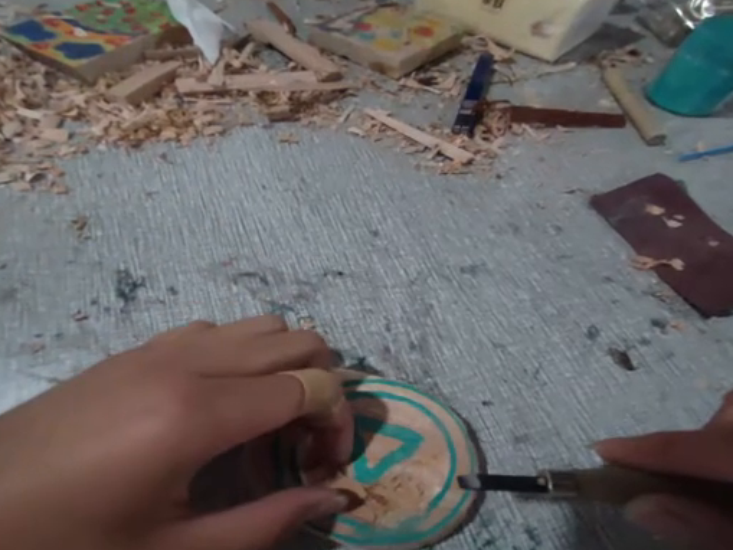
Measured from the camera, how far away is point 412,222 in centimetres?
27.4

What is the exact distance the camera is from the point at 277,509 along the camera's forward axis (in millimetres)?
133

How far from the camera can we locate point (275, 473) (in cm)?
16.2

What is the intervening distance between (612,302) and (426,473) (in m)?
0.155

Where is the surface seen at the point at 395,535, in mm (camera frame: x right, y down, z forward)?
(10, 120, 151)

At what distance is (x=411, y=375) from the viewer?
0.210m

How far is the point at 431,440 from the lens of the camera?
0.576 ft

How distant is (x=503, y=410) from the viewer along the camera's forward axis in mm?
202

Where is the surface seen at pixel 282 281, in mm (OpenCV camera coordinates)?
(-43, 6, 238)

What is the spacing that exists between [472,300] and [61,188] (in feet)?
0.798

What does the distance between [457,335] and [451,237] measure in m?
0.079

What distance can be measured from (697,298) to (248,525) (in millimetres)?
257

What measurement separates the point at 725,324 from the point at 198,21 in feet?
1.357

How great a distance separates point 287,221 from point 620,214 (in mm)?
197

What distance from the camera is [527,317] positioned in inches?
9.38

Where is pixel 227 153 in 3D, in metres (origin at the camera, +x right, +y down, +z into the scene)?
(-0.087, -0.100, 0.299)

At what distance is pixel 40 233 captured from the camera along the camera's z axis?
24.4cm

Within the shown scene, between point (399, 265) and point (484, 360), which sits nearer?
point (484, 360)

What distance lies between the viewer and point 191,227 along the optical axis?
0.838ft
